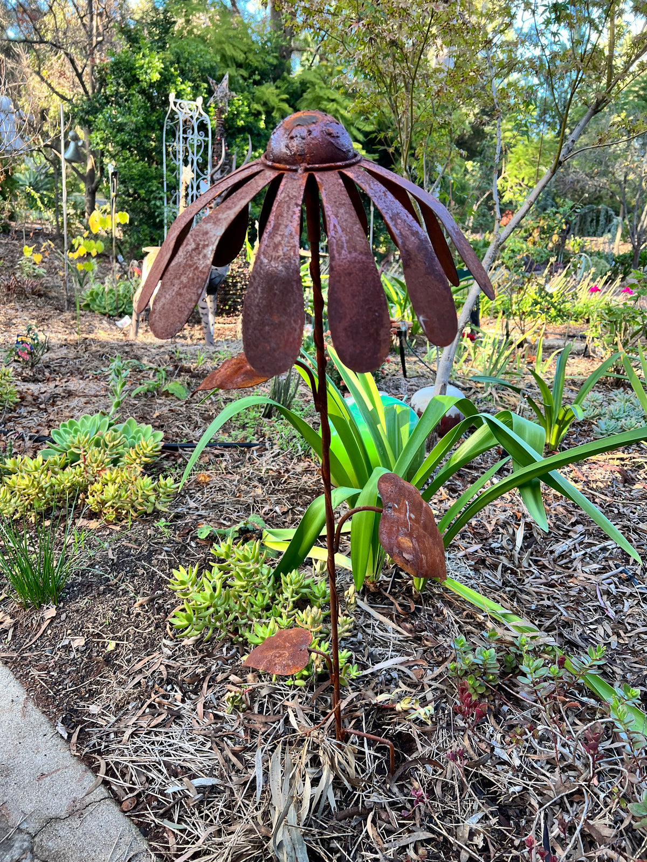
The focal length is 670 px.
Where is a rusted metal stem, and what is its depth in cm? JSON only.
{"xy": [326, 432], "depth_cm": 95.4}
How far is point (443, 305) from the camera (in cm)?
75.8
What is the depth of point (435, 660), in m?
1.363
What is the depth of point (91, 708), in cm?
132.3
